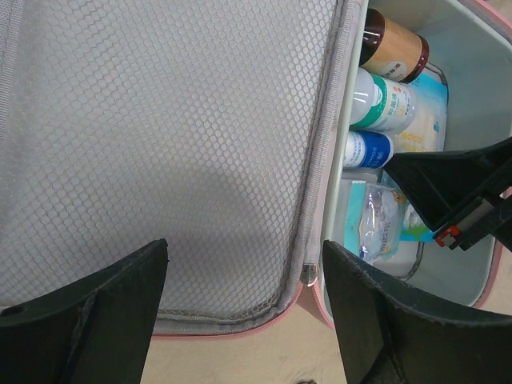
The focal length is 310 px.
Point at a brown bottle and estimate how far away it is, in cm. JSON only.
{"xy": [394, 52], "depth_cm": 24.6}
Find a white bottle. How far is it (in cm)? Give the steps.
Position in the image: (385, 103)
Edge pixels: (379, 132), (388, 80)
Span in the image = √((388 - 379)² + (132 - 80)²) = 53 px
Actual span ≈ 4.2 cm
Distance = focal length · actual span / span in the image = 310 · 4.2 / 53 = 24.6 cm
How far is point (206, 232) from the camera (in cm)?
16.6
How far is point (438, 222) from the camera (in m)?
0.243
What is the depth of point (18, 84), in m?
0.129
